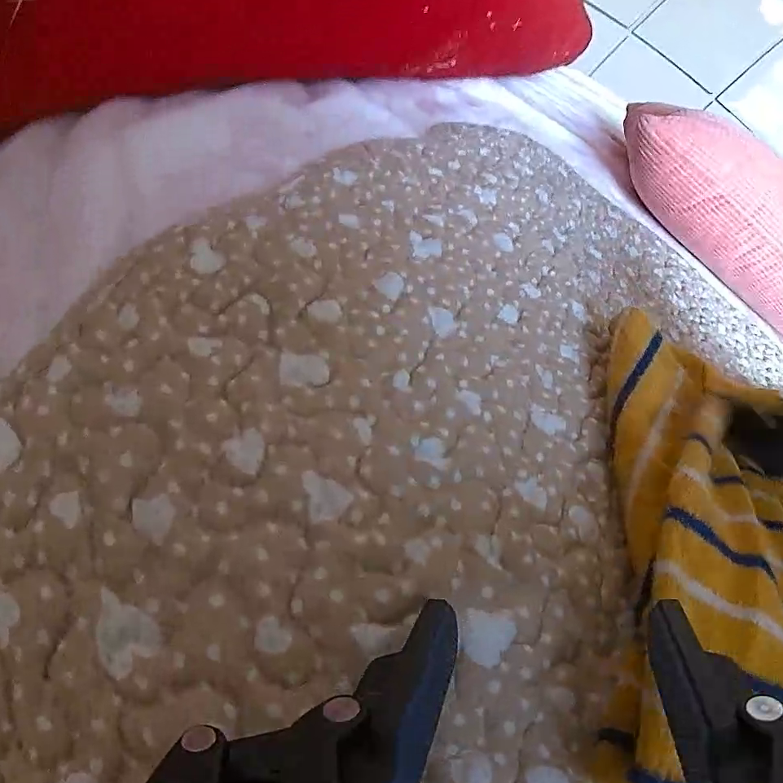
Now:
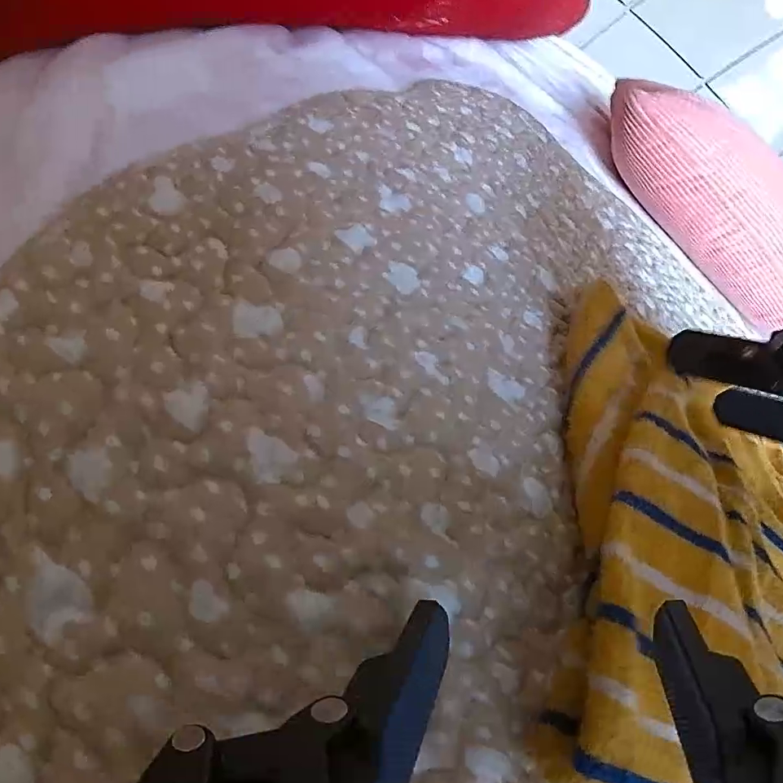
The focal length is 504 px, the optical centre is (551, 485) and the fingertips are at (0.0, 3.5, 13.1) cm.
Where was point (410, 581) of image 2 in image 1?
[467, 610]
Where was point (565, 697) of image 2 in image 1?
[623, 718]
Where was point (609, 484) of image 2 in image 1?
[658, 505]
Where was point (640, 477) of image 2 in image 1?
[688, 494]
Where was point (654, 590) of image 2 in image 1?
[704, 606]
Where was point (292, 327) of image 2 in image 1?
[338, 374]
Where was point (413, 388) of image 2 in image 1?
[458, 426]
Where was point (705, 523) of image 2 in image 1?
[747, 541]
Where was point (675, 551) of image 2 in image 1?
[723, 567]
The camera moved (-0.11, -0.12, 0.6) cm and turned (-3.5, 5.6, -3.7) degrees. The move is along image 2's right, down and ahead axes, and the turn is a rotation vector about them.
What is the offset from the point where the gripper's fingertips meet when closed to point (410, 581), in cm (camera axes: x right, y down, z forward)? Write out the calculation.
Same point in image 1: (467, 610)
Lens distortion: small
With the camera's turn undone = (467, 610) rotated by (3.5, -5.6, 3.7) degrees = (410, 573)
Shift in y = 573 - 581 = -8 px, too small to triangulate
Depth by eye ≈ 12.9 cm
Right of the camera ≈ -3.8 cm
Down from the camera ≈ 2.6 cm
From the fingertips = (right, down, depth) - fingertips = (-3.8, 2.6, 12.9) - (0.0, 3.5, 13.1) = (-3.8, -0.9, -0.2) cm
Between the fingers? maybe
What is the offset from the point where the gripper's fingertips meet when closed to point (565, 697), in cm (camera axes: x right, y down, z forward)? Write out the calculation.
Same point in image 1: (623, 718)
Lens distortion: too large to triangulate
Depth by eye ≈ 15.1 cm
Right of the camera ≈ 0.4 cm
Down from the camera ≈ 6.8 cm
From the fingertips = (right, down, depth) - fingertips = (0.4, 6.8, 15.1) - (0.0, 3.5, 13.1) = (0.4, 3.3, 2.0) cm
Between the fingers? no
